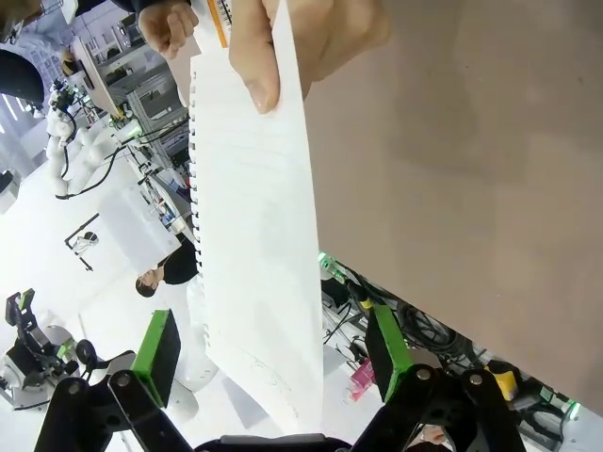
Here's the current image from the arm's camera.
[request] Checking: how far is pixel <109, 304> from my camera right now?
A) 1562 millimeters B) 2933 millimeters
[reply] B
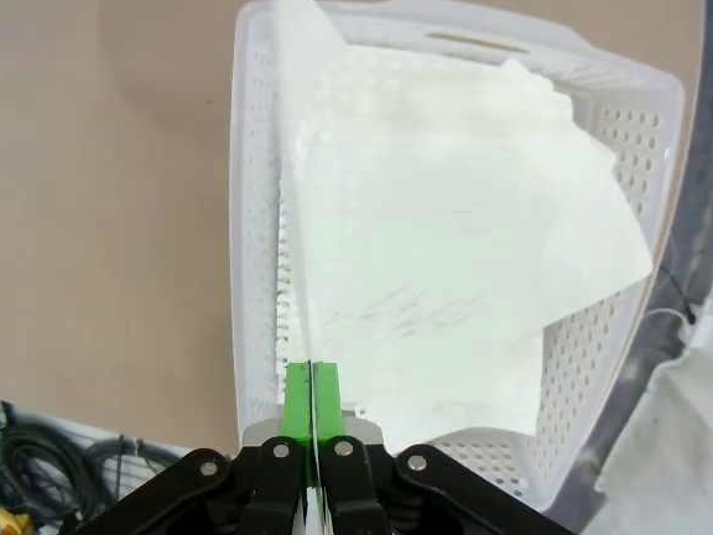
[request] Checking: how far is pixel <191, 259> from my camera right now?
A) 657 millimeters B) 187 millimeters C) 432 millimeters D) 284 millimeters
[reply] D
